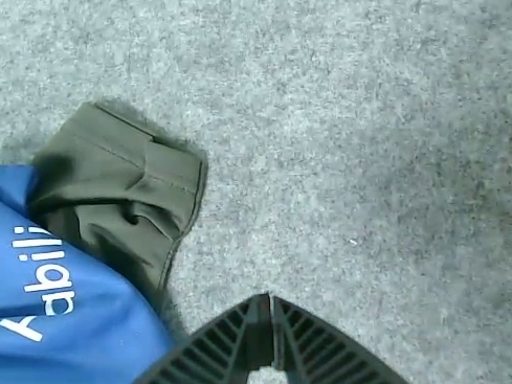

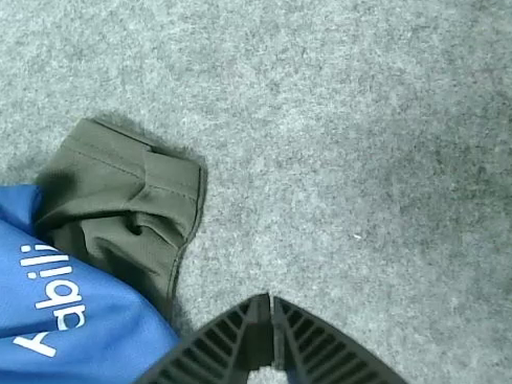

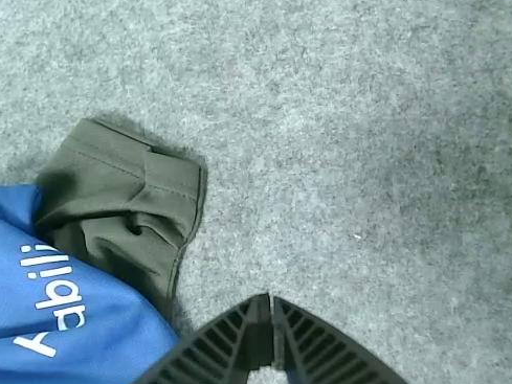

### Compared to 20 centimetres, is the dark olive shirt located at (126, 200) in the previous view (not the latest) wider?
no

